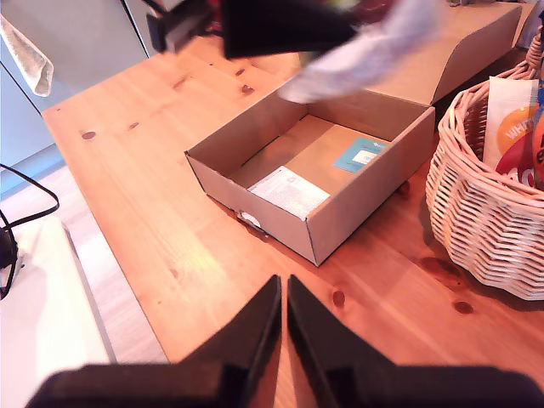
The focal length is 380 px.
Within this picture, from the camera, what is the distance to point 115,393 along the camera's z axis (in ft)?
0.173

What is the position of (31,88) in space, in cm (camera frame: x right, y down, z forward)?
(-112.2, -53.6, 176.3)

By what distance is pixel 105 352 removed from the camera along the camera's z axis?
0.358m

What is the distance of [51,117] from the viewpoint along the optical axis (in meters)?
0.793

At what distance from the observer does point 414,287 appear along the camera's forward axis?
1.120 ft

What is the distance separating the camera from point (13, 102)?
185.6 cm

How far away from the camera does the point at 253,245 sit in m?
0.419

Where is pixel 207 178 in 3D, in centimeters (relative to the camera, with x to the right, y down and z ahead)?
(-7.9, -3.2, 43.8)

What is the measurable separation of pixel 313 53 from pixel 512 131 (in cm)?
18.4

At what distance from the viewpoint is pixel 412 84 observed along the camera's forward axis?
445 millimetres

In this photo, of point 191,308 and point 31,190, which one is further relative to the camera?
point 31,190

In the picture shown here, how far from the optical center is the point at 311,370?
0.086 m

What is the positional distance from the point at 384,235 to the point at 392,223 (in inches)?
0.69

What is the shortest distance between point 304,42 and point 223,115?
41.1cm

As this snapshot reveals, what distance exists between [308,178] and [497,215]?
0.789 feet

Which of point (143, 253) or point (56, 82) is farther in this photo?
point (56, 82)

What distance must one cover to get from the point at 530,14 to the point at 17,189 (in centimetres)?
228.9

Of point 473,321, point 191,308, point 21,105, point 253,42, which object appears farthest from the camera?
point 21,105

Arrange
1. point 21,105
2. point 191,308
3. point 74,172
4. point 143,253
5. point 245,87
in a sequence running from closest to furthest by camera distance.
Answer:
1. point 191,308
2. point 143,253
3. point 74,172
4. point 245,87
5. point 21,105

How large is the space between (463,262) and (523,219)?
77mm

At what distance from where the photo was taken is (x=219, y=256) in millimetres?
418

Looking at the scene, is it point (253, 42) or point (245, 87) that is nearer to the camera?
point (253, 42)

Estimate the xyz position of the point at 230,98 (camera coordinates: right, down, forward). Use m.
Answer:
(-0.082, -0.188, 0.672)
